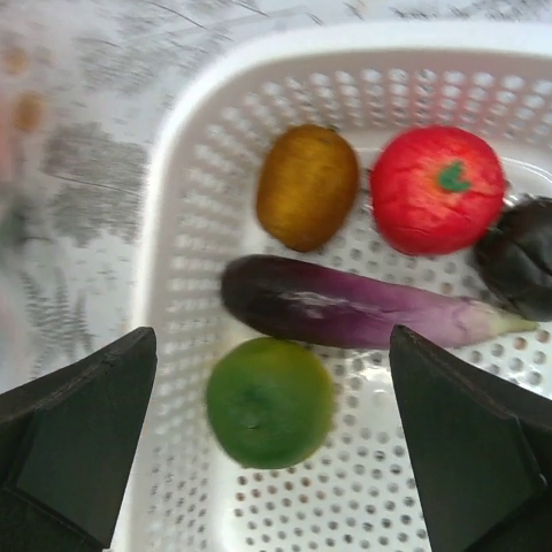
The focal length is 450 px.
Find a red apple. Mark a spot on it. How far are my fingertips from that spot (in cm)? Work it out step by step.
Where the fingertips would meet: at (272, 339), depth ≈ 14.9 cm
Red apple: at (436, 188), depth ≈ 19.3 cm
Ahead = object depth - fingertip depth = 19.3 - 14.9 = 4.4 cm
Right of the fingertips ≈ 7.0 cm
Down from the fingertips ≈ -5.9 cm
Distance = √(ahead² + right² + down²) = √(4.4² + 7.0² + (-5.9)²) = 10.2 cm
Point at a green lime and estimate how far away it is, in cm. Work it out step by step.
Location: (269, 400)
Edges: (269, 337), (269, 469)
Apparent size = 469 - 337 = 132 px
True size ≈ 7.0 cm
Distance from the camera = focal length × true size / apparent size = 450 × 7.0 / 132 = 23.9 cm
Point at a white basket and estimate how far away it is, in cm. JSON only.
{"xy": [178, 230], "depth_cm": 23.0}
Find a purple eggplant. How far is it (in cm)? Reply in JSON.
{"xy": [345, 305], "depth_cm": 23.4}
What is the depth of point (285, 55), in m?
0.190
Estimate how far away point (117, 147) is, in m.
0.319
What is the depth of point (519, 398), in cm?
8.7
